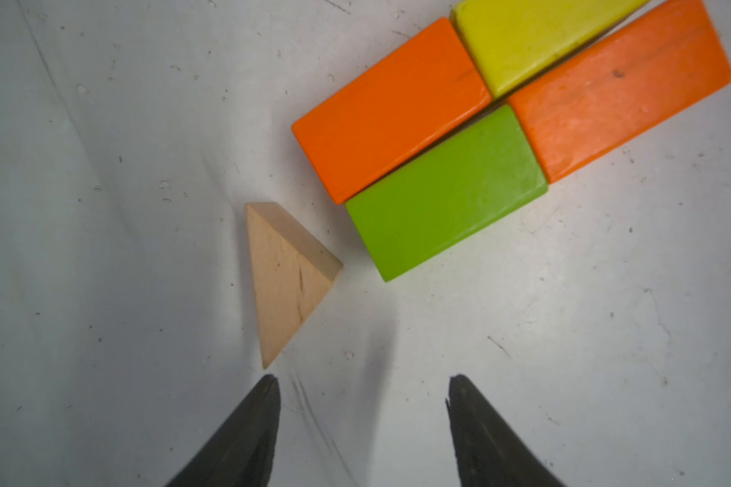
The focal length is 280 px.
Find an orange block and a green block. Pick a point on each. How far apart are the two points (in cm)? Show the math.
Orange block: pixel (423, 89), depth ≈ 9.0 cm
Green block: pixel (471, 180), depth ≈ 9.2 cm
Difference across the image ≈ 3.1 cm
Depth difference = 9.2 - 9.0 = 0.2 cm
Straight-line distance = sqrt(difference across the image^2 + depth difference^2) = sqrt(3.1^2 + 0.2^2) = 3.1 cm
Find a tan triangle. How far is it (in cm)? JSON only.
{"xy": [296, 270], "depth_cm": 9.9}
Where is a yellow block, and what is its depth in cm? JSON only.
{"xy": [521, 22], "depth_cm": 8.6}
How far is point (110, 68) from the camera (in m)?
0.126
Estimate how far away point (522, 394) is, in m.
0.128
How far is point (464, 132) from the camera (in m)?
0.091
